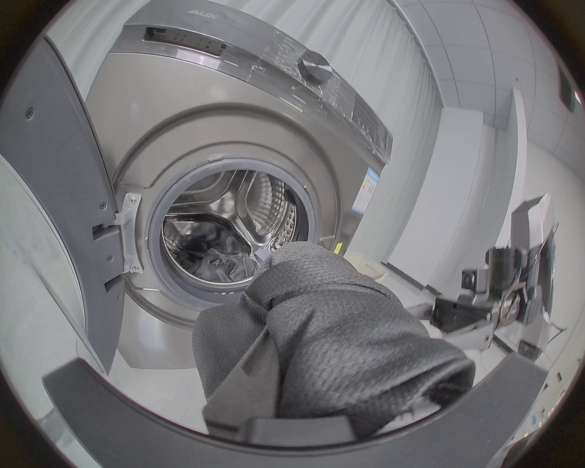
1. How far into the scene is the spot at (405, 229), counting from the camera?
Somewhere near 207.5 centimeters.
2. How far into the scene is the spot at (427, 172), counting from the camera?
Somewhere near 180.1 centimeters.
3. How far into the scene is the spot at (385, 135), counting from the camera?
Somewhere near 31.8 centimeters.
